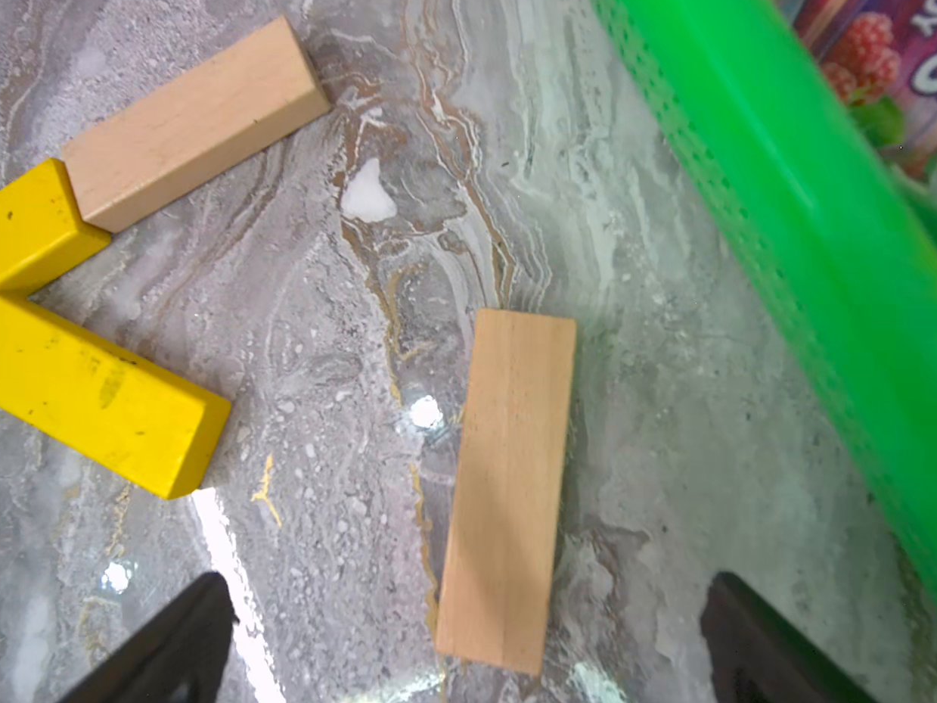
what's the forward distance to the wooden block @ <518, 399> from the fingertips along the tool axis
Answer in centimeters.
5.6cm along the approach axis.
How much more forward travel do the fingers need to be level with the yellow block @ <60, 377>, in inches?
Approximately 2.9in.
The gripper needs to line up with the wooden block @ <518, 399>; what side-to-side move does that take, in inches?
Probably 0.6in right.
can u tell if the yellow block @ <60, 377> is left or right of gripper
My answer: left.
